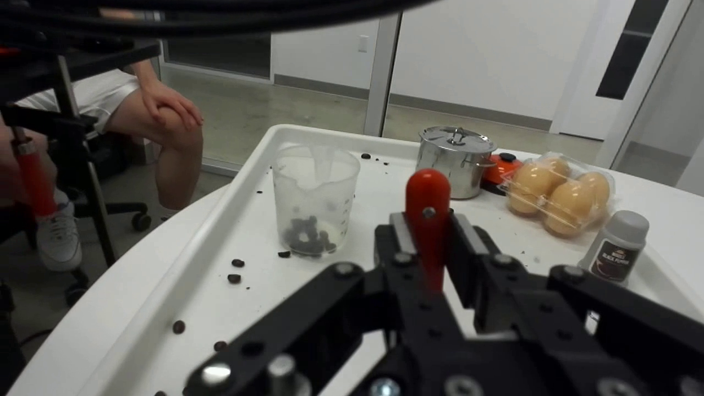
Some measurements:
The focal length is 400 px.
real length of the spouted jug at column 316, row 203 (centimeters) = 11.2
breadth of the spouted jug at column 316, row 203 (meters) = 0.070
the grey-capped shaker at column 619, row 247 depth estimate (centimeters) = 37.3
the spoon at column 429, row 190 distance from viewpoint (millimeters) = 163
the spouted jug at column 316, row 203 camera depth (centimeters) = 34.4
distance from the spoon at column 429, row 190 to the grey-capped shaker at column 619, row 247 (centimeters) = 30.5
